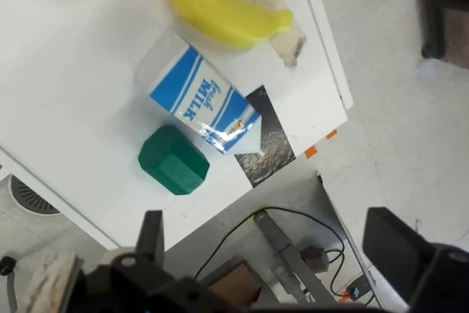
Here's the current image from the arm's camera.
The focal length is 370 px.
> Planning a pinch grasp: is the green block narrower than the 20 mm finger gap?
no
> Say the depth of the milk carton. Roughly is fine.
roughly 231 mm
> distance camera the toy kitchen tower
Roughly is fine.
roughly 248 mm
